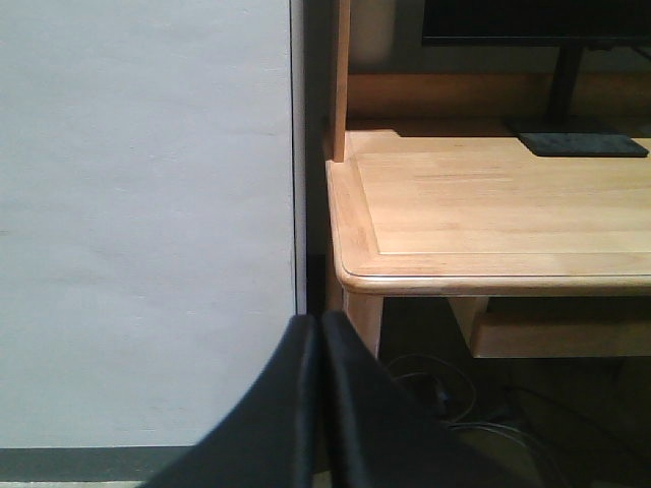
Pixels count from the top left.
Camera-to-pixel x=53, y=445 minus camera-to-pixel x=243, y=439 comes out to 95.0 cm.
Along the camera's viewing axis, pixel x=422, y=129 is 87.7 cm out.
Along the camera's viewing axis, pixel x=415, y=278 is 48.8 cm out.
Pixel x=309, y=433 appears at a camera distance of 7.3 cm.
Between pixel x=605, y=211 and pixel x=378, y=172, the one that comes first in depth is pixel x=605, y=211.
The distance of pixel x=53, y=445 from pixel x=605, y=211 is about 106.7 cm.
